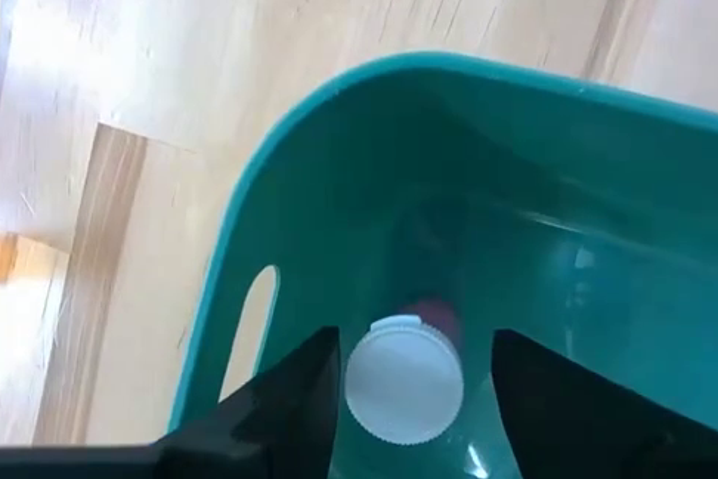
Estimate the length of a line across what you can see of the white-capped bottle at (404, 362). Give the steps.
True span ≈ 2.9 cm
Edge pixels: (404, 309), (404, 444)
Span in the image = 444 - 309 = 135 px
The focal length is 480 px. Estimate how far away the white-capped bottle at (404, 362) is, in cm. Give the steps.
Distance from the camera = focal length × true span / span in the image = 480 × 2.9 / 135 = 10.3 cm
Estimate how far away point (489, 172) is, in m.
0.145
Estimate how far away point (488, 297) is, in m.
0.159
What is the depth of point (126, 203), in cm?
18.0
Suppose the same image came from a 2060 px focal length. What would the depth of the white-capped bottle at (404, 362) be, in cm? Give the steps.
Distance from the camera = focal length × true span / span in the image = 2060 × 2.9 / 135 = 44.3 cm
